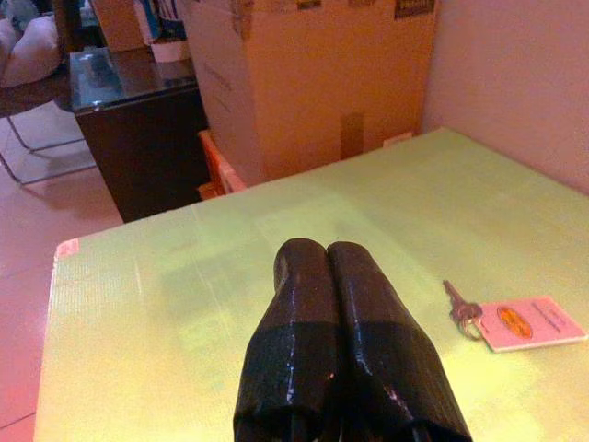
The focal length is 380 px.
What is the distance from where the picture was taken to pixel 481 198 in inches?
19.11

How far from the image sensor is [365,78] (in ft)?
1.861

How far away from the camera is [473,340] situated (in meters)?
0.317

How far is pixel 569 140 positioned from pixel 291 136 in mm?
372

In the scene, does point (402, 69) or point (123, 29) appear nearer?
point (402, 69)

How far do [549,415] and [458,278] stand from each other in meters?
0.136

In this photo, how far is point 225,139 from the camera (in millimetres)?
728

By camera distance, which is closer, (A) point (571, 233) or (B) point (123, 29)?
(A) point (571, 233)

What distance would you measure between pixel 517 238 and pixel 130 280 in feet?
1.414

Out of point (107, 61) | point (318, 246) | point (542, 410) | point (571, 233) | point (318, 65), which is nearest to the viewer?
point (318, 246)

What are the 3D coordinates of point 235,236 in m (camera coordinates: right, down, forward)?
(-0.082, 0.013, 0.446)

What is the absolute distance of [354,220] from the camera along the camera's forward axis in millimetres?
460

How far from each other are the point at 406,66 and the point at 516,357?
0.466 metres

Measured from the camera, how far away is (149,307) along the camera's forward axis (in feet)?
1.193

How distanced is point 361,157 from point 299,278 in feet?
1.739

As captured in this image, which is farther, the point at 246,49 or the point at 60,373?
the point at 246,49

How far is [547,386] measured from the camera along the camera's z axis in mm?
284

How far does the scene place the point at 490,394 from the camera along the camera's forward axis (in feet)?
0.918

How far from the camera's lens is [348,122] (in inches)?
23.47

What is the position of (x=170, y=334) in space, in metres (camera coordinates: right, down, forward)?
(-0.121, 0.100, 0.336)

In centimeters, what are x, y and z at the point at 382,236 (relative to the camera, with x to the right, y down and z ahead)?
(9.2, 1.3, 43.3)

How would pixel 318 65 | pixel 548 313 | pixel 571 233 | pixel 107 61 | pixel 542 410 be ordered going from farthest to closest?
pixel 107 61 → pixel 318 65 → pixel 571 233 → pixel 548 313 → pixel 542 410

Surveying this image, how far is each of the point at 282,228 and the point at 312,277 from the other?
37.7 centimetres
